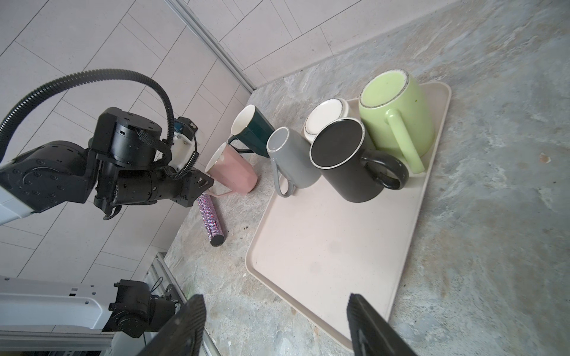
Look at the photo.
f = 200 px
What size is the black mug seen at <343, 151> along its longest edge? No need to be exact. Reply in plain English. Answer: That's around 5 inches.
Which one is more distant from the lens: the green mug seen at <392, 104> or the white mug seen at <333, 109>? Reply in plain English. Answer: The white mug is the more distant one.
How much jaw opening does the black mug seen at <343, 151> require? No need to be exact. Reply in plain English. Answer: I'd say 3 inches.
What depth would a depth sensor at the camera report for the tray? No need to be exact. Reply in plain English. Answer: Roughly 12 inches from the viewpoint.
